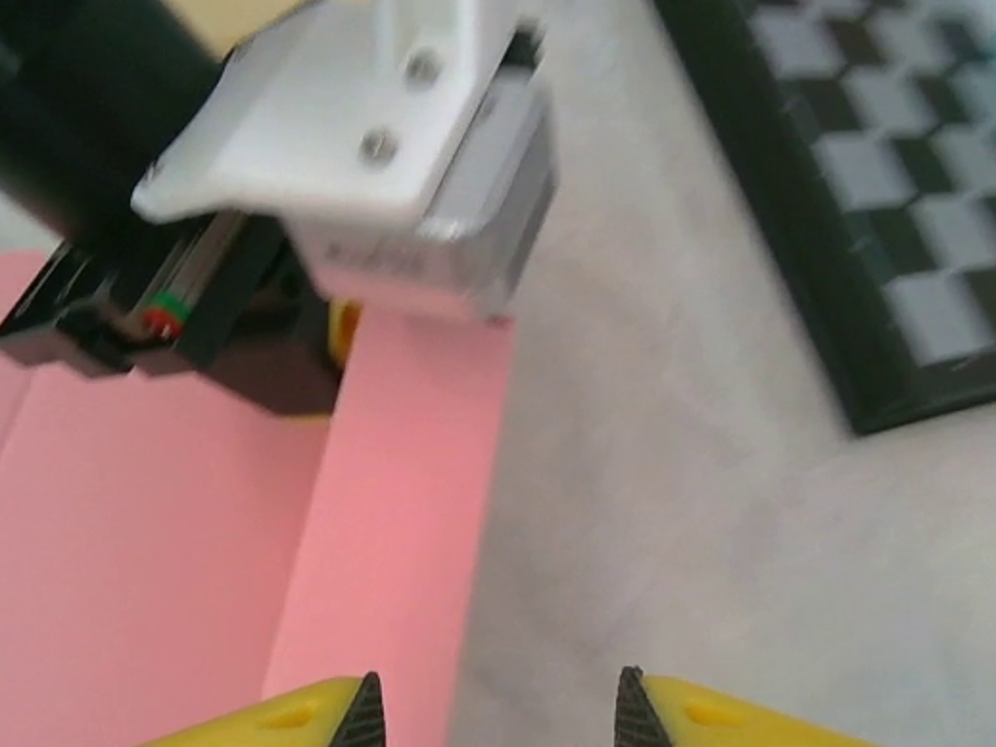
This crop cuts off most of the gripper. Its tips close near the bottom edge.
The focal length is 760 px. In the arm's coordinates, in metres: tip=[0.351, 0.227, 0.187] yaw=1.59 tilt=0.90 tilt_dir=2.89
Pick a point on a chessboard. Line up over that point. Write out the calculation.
Chessboard: at (941, 250)
Spot straight below the gripper: (398, 732)
Offset right in the image ~ 0.261 m
Offset up in the image ~ 0.211 m
Image right, in the arm's axes = (cos(yaw), sin(yaw)) = (cos(1.59), sin(1.59)) = (-0.019, 1.000)
Image up, in the arm's axes = (-sin(yaw), cos(yaw)) = (-1.000, -0.019)
Move = offset right * image right + offset up * image up = 0.261 * (-0.019, 1.000) + 0.211 * (-1.000, -0.019) = (-0.216, 0.257) m
Goal = tip + move = (0.351, 0.227) + (-0.216, 0.257) = (0.135, 0.484) m
Distance to move = sqrt((-0.216)**2 + 0.257**2) = 0.336 m
Already lined up (within 0.02 m)? 0.336 >= 0.02, so no
